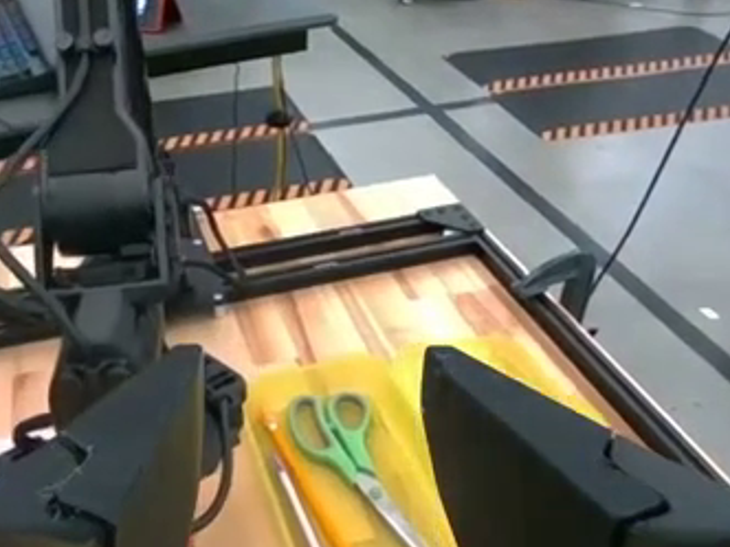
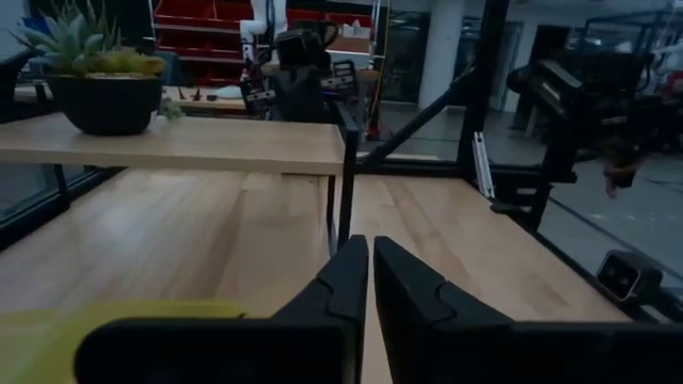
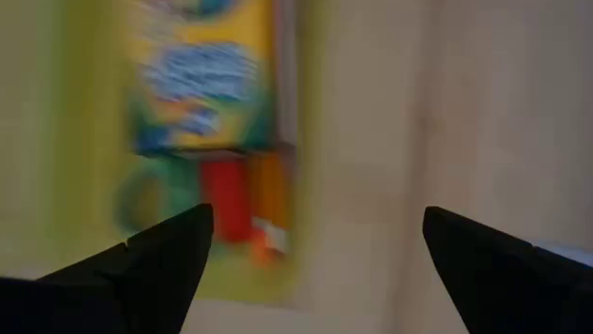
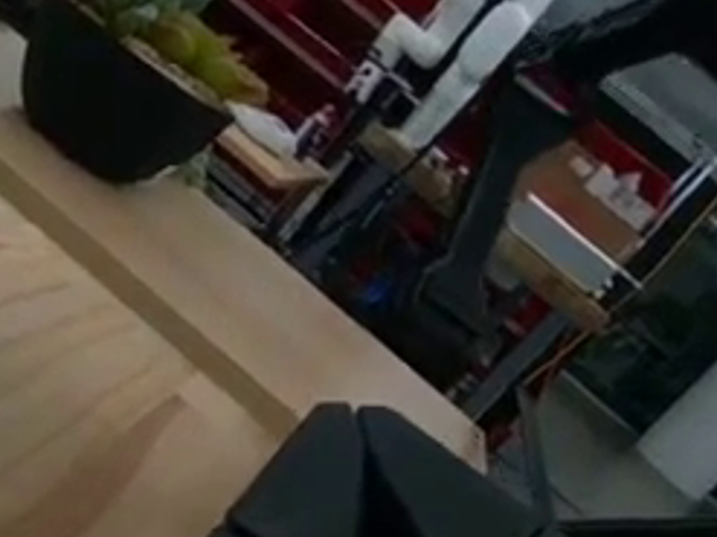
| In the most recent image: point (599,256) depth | 2513 mm. |
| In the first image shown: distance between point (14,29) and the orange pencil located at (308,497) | 1048 mm. |
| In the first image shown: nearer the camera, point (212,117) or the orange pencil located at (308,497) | The orange pencil located at (308,497). |
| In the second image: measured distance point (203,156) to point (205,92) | 1978 mm. |
